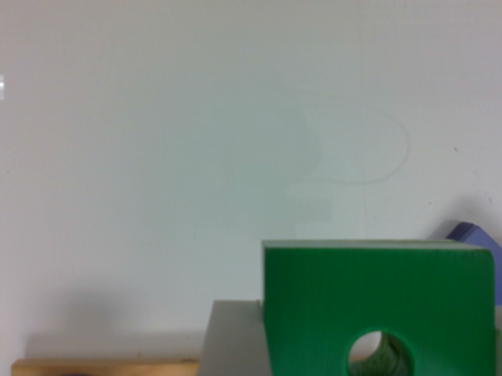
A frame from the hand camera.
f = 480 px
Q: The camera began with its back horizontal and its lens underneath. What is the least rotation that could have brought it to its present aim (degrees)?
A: 2
